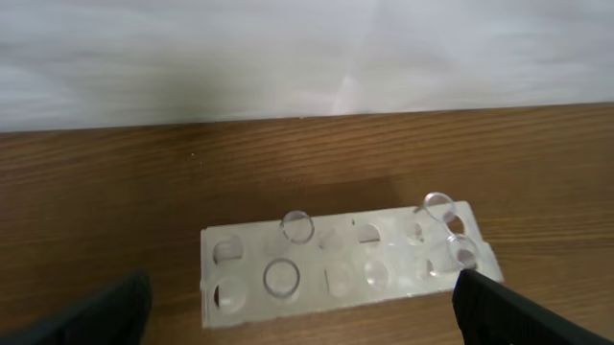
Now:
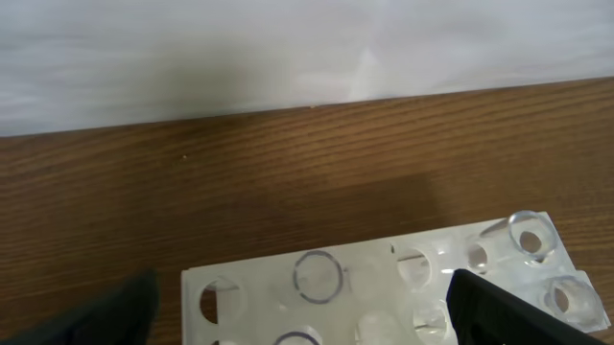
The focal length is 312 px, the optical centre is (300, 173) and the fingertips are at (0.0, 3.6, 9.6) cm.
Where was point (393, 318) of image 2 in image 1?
[351, 267]
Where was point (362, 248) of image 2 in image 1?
[331, 220]
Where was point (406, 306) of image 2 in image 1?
[360, 260]
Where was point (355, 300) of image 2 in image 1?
[324, 253]
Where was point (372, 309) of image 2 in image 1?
[336, 260]
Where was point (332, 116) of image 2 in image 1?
[318, 126]
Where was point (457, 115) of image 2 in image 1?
[420, 130]
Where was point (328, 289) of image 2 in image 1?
[304, 232]
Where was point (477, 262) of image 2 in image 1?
[413, 234]
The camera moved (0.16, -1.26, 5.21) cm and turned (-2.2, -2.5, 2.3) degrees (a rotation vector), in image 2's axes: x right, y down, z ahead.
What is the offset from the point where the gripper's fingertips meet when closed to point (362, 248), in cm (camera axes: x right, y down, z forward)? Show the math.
In image 1: (331, 220)
Lens distortion: small
Without the rotation = (331, 220) rotated by (2.2, 2.5, -2.3) degrees = (346, 206)
Parallax in y = 206 - 248 = -42 px
Pixels from centre = 206 - 173 = 33 px
Depth = (focal length × move down - pixels from centre × move ahead) / parallax = (312 × (-1.26) - 33 × 5.21) / (-42) = (-393.12 - 171.93) / (-42) = -565.05 / (-42) = 13.5 cm
Right of the camera = (x - centre x) × depth / focal length = (362 - 300) × 13.5 / 312 = 2.7 cm
Down from the camera = (y - centre y) × depth / focal length = (248 - 173) × 13.5 / 312 = 3.2 cm
Offset = (right, down, depth) - fingertips = (2.7, 3.2, 13.5) - (0.0, 3.6, 9.6) = (2.7, -0.4, 3.9) cm
Is that point where the fingertips would close? no
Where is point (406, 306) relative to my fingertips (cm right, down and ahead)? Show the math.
In image 1: (360, 260)
Lens distortion: small
Without the rotation = (360, 260) rotated by (2.2, 2.5, -2.3) degrees = (377, 245)
Parallax in y = 245 - 306 = -61 px
Pixels from centre = 245 - 173 = 72 px
Depth = (focal length × move down - pixels from centre × move ahead) / parallax = (312 × (-1.26) - 72 × 5.21) / (-61) = (-393.12 - 375.12) / (-61) = -768.24 / (-61) = 12.6 cm
Right of the camera = (x - centre x) × depth / focal length = (406 - 300) × 12.6 / 312 = 4.3 cm
Down from the camera = (y - centre y) × depth / focal length = (306 - 173) × 12.6 / 312 = 5.4 cm
Offset = (right, down, depth) - fingertips = (4.3, 5.4, 12.6) - (0.0, 3.6, 9.6) = (4.3, 1.8, 3.0) cm
Is that point where the fingertips would close? no
